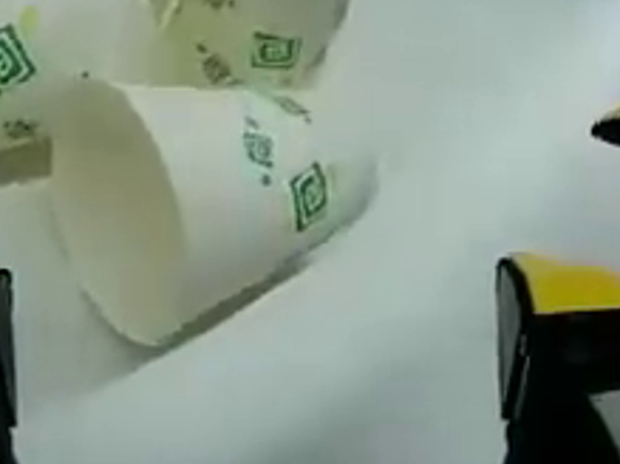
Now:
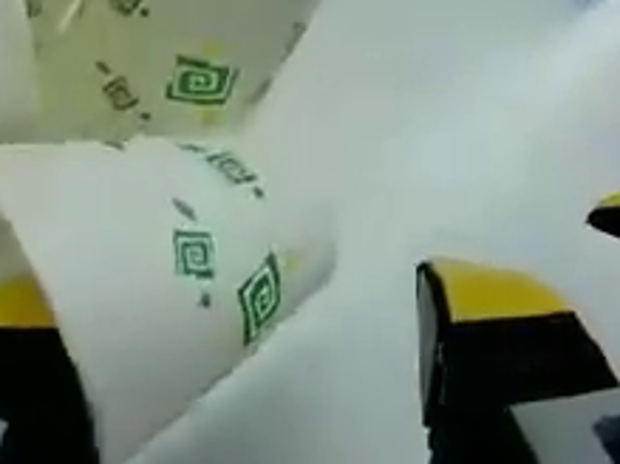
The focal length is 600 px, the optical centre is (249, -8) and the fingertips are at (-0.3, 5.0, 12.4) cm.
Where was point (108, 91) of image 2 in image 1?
[207, 66]
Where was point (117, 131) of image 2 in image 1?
[220, 88]
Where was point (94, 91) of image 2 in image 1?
[196, 67]
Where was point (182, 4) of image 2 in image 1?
out of view
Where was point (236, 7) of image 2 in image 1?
out of view
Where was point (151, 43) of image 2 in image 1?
[235, 27]
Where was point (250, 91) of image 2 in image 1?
[312, 56]
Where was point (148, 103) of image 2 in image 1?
[237, 72]
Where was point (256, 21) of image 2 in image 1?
[311, 3]
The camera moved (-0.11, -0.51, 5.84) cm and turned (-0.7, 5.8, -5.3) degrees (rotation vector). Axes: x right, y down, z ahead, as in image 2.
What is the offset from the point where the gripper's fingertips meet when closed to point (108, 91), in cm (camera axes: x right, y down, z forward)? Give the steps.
Match in image 1: (207, 66)
Lens distortion: small
Without the rotation = (207, 66) rotated by (0.7, -5.8, 5.3) degrees = (139, 52)
Shift in y = 52 − 91 = -39 px
Pixels from centre = 52 − (-8) = 60 px
Depth = (focal length × move down − pixels from centre × move ahead) / shift = (600 × (-0.51) − 60 × 5.84) / (-39) = (-306 − 350.4) / (-39) = -656.4 / (-39) = 16.8 cm
Right of the camera = (x − centre x) × depth / focal length = (108 − 249) × 16.8 / 600 = -3.9 cm
Down from the camera = (y − centre y) × depth / focal length = (91 − (-8)) × 16.8 / 600 = 2.8 cm
Offset = (right, down, depth) − fingertips = (-3.9, 2.8, 16.8) − (-0.3, 5.0, 12.4) = (-3.6, -2.2, 4.4) cm
Between the fingers? no
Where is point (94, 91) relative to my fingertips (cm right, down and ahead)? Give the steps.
Match in image 1: (196, 67)
Lens distortion: too large to triangulate
Depth ≈ 16.7 cm
Right of the camera ≈ -4.4 cm
Down from the camera ≈ 2.9 cm
Offset = (right, down, depth) − fingertips = (-4.4, 2.9, 16.7) − (-0.3, 5.0, 12.4) = (-4.1, -2.1, 4.3) cm
Between the fingers? no
